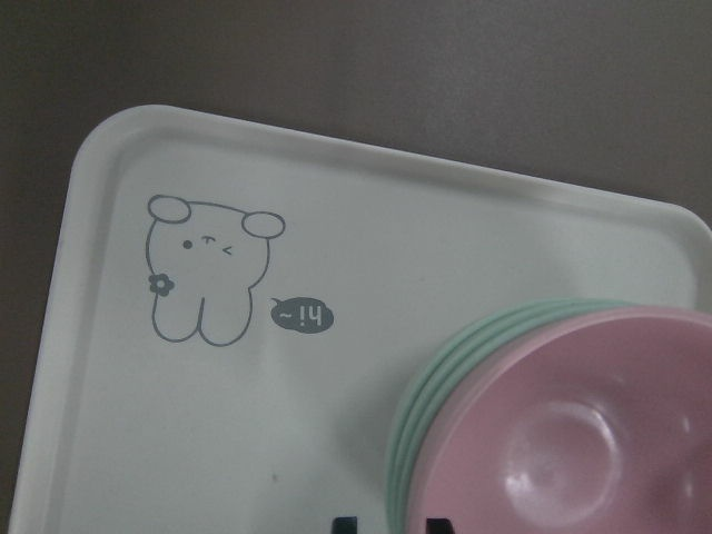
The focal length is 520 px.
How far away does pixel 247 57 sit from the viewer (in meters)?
0.235

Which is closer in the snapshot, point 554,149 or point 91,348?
point 91,348

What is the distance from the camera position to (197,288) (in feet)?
0.742

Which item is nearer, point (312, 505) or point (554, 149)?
point (312, 505)

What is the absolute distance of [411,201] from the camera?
0.795ft

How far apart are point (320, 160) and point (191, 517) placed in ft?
0.547

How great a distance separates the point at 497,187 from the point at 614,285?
0.078 meters

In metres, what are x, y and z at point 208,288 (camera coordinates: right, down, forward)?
(-0.065, 0.008, 0.227)

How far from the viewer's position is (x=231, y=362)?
0.747ft

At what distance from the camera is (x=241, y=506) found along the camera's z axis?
0.227m

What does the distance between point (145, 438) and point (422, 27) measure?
0.226 m

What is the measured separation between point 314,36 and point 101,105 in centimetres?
9.9

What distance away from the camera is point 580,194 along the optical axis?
0.830 ft

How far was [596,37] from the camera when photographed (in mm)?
263

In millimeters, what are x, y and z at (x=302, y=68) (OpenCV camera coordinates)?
(-25, -93, 238)

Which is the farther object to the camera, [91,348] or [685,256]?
[685,256]

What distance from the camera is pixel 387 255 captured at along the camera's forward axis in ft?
0.787

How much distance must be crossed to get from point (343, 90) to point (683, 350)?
17.8 cm

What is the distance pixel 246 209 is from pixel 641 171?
19.9cm

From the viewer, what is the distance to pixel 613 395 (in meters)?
0.212

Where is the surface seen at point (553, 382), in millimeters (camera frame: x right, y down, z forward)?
(80, 45, 210)
